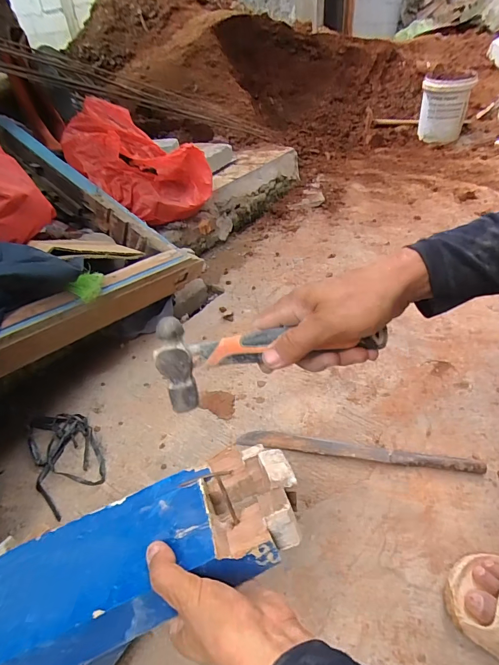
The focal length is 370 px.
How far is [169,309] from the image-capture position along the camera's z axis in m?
1.049

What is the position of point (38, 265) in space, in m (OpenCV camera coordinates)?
(-0.373, -0.119, 0.660)

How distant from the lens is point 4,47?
105.8 centimetres

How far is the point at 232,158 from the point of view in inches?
67.68

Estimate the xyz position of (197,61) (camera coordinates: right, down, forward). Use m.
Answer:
(-0.305, -1.602, 2.205)

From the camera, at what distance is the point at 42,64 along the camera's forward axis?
3.690 feet

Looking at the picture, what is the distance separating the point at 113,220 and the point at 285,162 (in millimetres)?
1121

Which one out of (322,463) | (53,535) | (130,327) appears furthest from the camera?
(130,327)

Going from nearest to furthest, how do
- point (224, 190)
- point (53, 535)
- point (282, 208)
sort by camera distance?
1. point (53, 535)
2. point (224, 190)
3. point (282, 208)

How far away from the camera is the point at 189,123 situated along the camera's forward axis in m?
2.096

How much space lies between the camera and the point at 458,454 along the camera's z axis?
0.666 meters

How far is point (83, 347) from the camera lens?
0.968 metres

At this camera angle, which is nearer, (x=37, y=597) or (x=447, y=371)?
(x=37, y=597)

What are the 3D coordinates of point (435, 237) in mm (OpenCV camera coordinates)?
(152, -77, 304)

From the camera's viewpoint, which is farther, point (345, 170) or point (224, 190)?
point (345, 170)

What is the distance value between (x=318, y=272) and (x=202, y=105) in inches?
53.58

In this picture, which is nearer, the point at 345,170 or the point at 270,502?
the point at 270,502

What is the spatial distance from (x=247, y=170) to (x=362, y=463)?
1.381m

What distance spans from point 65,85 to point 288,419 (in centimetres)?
126.4

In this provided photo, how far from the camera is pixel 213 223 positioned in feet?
4.526

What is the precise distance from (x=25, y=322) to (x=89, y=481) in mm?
310

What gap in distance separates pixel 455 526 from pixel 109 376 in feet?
2.466

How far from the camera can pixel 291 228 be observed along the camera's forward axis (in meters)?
1.577
